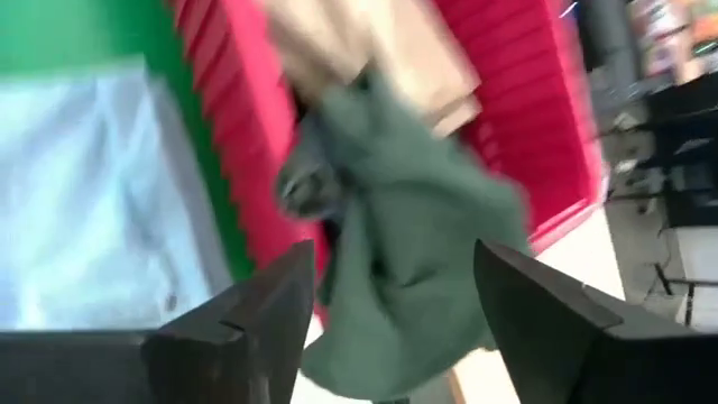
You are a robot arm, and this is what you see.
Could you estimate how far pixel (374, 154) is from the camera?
Approximately 23.0 centimeters.

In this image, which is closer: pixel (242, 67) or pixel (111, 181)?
Pretty sure it's pixel (242, 67).

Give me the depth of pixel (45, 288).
Somewhere near 29.3 centimeters.

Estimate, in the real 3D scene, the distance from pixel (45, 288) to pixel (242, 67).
It's about 24.4 centimeters.

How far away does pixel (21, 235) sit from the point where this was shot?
Around 29.0 centimeters.

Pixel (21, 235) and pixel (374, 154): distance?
They're about 29.1 centimeters apart.

